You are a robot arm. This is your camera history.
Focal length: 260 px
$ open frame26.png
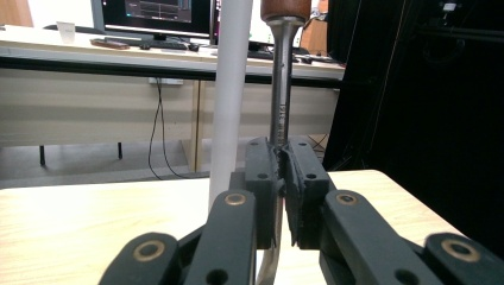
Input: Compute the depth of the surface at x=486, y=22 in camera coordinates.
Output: Measured from the camera, the surface at x=486, y=22 is 0.968 metres away.
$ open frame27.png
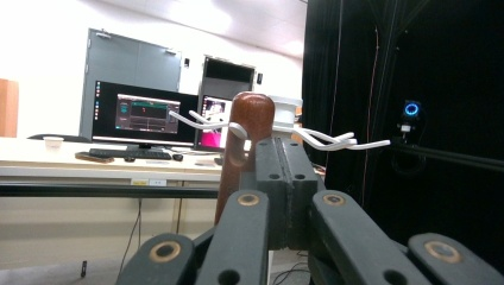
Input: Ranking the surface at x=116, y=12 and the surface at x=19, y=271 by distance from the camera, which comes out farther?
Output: Of the surface at x=116, y=12 and the surface at x=19, y=271, the one sitting further away is the surface at x=116, y=12.
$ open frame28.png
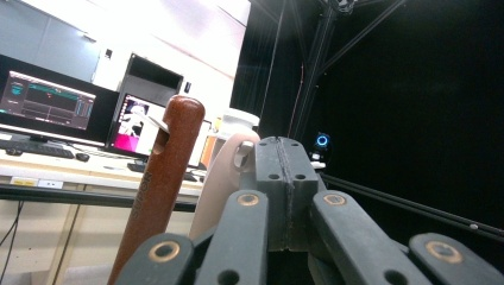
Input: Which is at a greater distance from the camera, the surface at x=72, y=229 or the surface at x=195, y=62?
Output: Between the surface at x=72, y=229 and the surface at x=195, y=62, the greater distance from the camera belongs to the surface at x=195, y=62.
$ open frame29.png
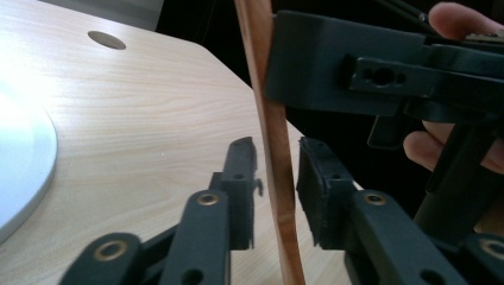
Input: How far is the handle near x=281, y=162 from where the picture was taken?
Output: Relative to the camera, the handle near x=281, y=162 sits at a depth of 0.090 metres.
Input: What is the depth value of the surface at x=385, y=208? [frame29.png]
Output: From the lens, the surface at x=385, y=208 is about 0.067 metres away.
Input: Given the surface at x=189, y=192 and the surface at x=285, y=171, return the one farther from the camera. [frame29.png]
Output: Comparing the surface at x=189, y=192 with the surface at x=285, y=171, the object at greater depth is the surface at x=189, y=192.
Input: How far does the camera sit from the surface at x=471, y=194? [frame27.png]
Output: The camera is separated from the surface at x=471, y=194 by 0.993 metres.
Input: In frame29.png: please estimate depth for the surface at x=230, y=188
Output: The estimated depth of the surface at x=230, y=188 from the camera is 0.077 metres.
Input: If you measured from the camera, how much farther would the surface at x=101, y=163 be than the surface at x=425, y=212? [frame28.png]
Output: From the camera, the surface at x=101, y=163 is more distant than the surface at x=425, y=212 by 0.371 metres.
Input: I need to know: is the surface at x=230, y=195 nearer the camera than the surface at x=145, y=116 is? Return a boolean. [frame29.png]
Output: true
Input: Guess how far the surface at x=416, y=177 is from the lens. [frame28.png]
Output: The distance from the camera to the surface at x=416, y=177 is 1.045 metres.
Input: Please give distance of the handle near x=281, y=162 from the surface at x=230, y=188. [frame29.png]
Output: The direct distance between the handle near x=281, y=162 and the surface at x=230, y=188 works out to 0.022 metres.
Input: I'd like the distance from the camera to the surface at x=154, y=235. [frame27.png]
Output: The range from the camera to the surface at x=154, y=235 is 1.347 metres.
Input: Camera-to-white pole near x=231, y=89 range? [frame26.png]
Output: The camera is separated from the white pole near x=231, y=89 by 0.168 metres.
